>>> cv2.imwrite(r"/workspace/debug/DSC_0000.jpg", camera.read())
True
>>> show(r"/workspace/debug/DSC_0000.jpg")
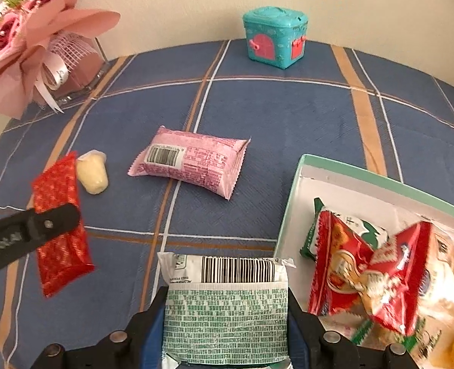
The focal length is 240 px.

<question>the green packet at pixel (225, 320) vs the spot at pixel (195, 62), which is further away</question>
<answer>I think the spot at pixel (195, 62).</answer>
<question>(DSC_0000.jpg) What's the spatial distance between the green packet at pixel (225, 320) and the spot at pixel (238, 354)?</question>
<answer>Looks like 1.6cm.</answer>
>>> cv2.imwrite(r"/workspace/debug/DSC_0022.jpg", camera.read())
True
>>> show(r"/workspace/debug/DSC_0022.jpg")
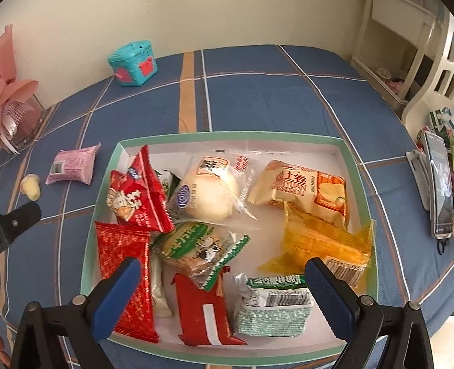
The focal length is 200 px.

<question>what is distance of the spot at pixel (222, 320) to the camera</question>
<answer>That's 13.2cm.</answer>
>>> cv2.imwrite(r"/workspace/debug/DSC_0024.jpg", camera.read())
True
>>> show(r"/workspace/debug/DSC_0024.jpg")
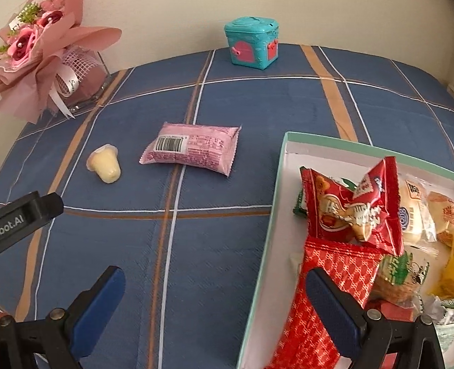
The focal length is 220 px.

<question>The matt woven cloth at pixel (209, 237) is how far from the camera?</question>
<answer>20.0cm from the camera.</answer>
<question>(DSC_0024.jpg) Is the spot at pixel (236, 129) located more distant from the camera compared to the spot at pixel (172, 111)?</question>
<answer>no</answer>
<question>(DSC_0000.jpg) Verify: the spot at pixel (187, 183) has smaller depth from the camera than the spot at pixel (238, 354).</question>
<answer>no</answer>
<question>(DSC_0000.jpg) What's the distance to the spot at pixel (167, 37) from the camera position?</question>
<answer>40.5cm from the camera.</answer>
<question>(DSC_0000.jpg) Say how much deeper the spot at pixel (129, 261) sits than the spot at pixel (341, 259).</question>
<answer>Roughly 7.6cm farther from the camera.</answer>
